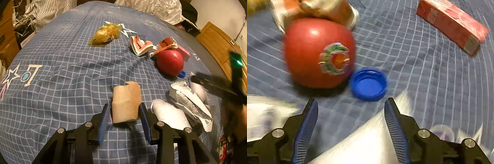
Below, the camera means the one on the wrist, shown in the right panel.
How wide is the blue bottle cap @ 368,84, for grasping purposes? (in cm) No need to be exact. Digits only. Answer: 4
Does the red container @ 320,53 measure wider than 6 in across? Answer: No.
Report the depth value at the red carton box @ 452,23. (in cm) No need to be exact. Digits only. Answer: 23
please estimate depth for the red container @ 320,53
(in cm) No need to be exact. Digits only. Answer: 15
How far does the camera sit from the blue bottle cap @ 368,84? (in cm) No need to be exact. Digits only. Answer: 19
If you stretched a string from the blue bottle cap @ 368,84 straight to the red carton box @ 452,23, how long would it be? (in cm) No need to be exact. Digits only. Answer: 18
